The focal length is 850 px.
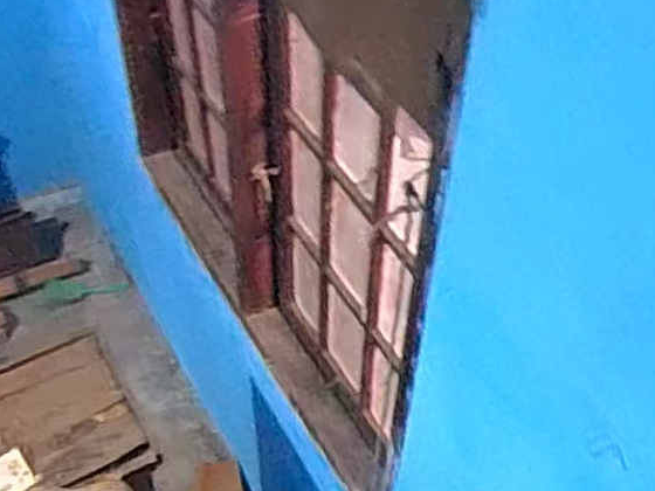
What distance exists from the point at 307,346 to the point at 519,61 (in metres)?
1.064

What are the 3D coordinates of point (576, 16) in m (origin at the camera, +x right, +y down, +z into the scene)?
(0.250, -0.230, 0.835)

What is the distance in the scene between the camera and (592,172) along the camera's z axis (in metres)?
0.989

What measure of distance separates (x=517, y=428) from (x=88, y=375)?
0.849 m

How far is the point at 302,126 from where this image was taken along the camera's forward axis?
1511 millimetres

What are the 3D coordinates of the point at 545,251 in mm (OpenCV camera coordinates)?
(278, 8, 1069)

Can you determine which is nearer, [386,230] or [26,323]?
[386,230]

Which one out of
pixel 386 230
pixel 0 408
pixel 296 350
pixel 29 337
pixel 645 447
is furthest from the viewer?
pixel 29 337

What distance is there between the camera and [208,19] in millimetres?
1667

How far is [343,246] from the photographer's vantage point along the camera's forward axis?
61.63 inches

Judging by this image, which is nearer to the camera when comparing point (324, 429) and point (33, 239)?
point (324, 429)

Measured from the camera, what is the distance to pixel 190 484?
99.24 inches

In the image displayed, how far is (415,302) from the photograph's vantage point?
1.227m

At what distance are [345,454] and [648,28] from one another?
45.32 inches

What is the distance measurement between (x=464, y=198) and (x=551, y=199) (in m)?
0.107

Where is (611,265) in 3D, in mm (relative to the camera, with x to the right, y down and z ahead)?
(355, 26, 1045)

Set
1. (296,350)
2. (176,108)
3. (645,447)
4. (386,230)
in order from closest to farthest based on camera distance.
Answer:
(645,447)
(386,230)
(296,350)
(176,108)

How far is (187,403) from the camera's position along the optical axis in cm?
266.1

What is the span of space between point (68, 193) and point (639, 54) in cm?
211.1

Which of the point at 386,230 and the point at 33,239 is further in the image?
the point at 33,239

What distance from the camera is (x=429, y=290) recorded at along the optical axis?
1.170 metres

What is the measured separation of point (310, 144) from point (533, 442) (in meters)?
0.644

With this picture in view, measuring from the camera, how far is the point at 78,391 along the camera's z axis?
1647 millimetres
